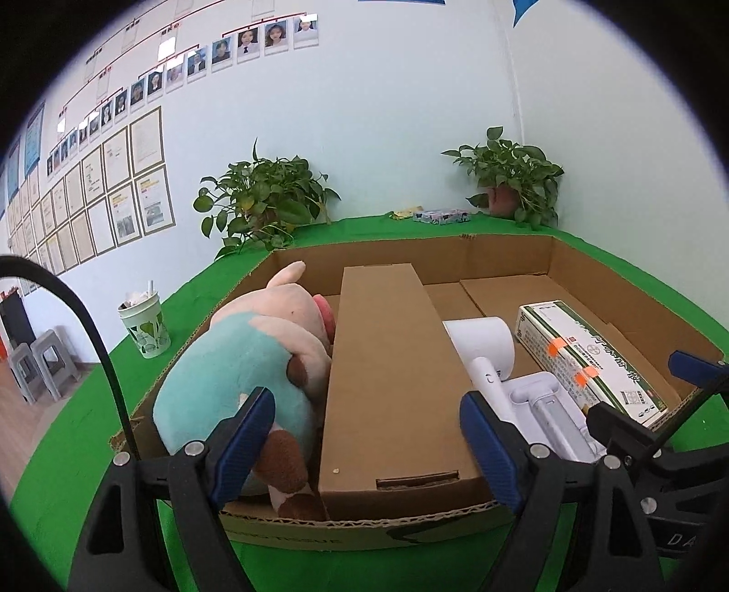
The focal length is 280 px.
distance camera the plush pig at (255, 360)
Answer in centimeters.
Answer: 14.8
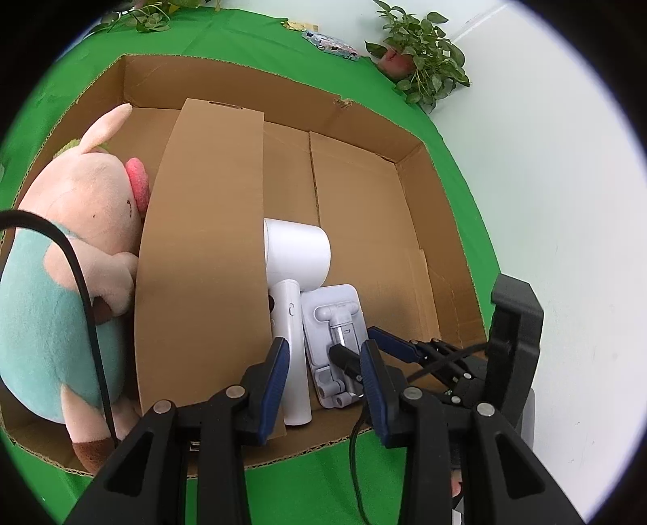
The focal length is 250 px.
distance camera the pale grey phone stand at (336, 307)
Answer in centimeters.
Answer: 22.8
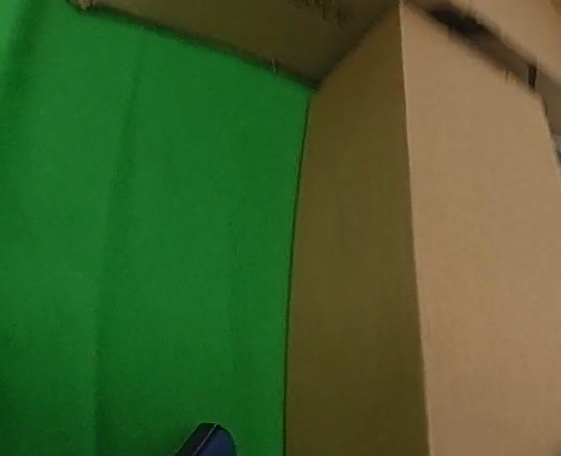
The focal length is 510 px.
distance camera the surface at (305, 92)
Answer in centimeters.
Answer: 21.1
